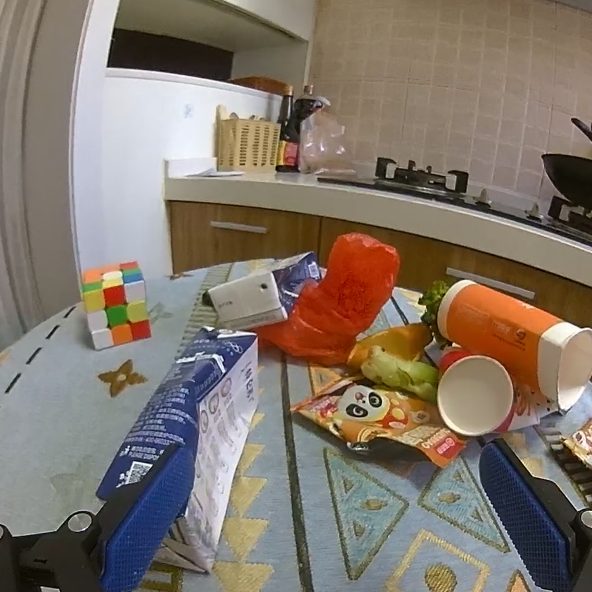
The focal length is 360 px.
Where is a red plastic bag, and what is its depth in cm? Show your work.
Location: (336, 309)
Edge pixels: (294, 355), (374, 238)
Size in the image = √((374 - 294)² + (355 - 238)²) = 142 px
Real size ≈ 10.8 cm
Distance = focal length · real size / size in the image = 360 · 10.8 / 142 = 27.4 cm
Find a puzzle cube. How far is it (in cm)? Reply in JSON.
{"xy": [113, 291], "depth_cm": 24.3}
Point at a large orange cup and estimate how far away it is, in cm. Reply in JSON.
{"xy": [552, 356], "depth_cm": 17.4}
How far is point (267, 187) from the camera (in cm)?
58.3
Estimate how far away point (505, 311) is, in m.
0.214
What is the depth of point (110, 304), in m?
0.246
